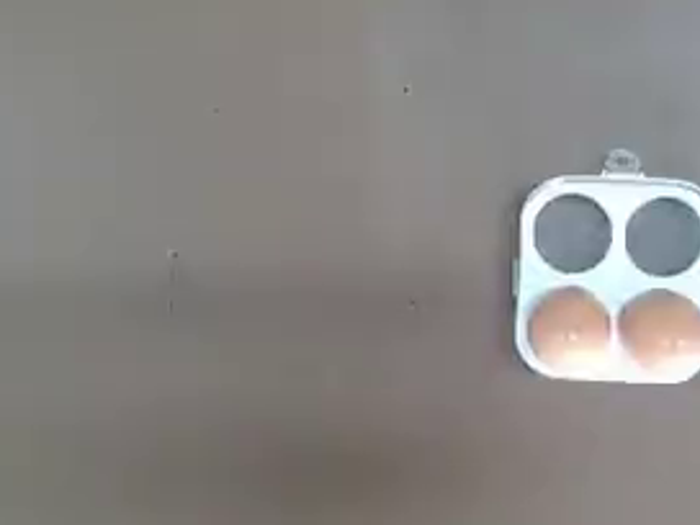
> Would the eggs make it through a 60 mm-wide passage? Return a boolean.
True
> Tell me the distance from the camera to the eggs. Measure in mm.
About 506 mm
